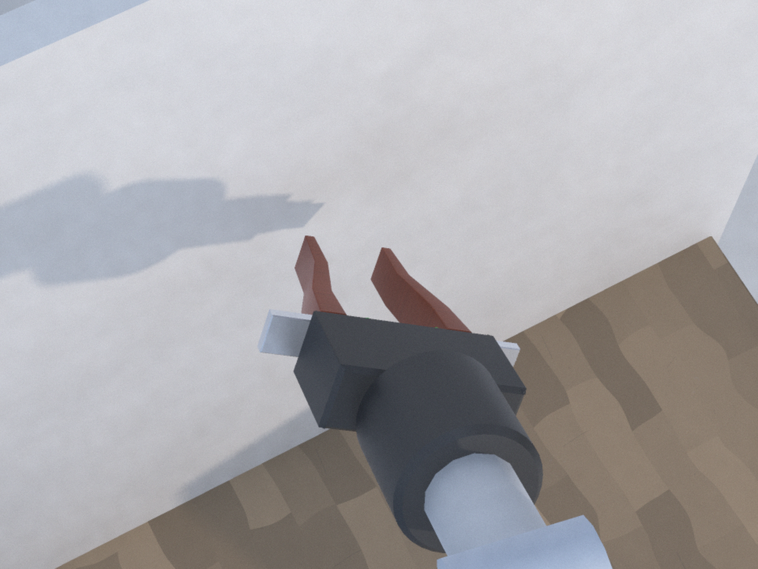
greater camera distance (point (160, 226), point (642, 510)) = Point (642, 510)
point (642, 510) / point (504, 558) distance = 58 centimetres
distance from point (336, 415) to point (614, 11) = 27 centimetres
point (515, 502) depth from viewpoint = 75 centimetres
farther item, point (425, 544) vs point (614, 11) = Point (614, 11)
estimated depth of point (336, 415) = 82 centimetres
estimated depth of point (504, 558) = 71 centimetres
